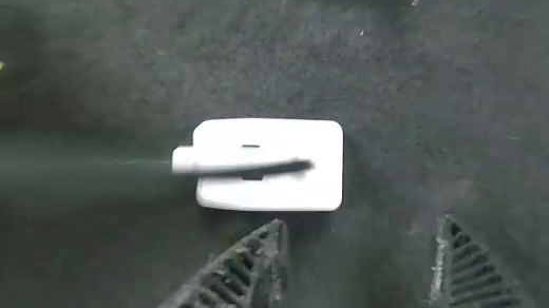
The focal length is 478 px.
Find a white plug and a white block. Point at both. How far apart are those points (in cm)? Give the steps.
White plug: at (269, 166), depth ≈ 16.4 cm
White block: at (286, 193), depth ≈ 16.5 cm
Offset in the image plane ≈ 1.1 cm
Depth offset = 16.5 - 16.4 = 0.1 cm
Total distance = √(offset in the image plane² + depth offset²) = √(1.1² + 0.1²) = 1.1 cm
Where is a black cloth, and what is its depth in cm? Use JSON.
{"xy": [506, 66], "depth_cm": 19.1}
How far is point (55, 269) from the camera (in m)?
0.17
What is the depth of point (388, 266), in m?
0.18
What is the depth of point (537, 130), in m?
0.19
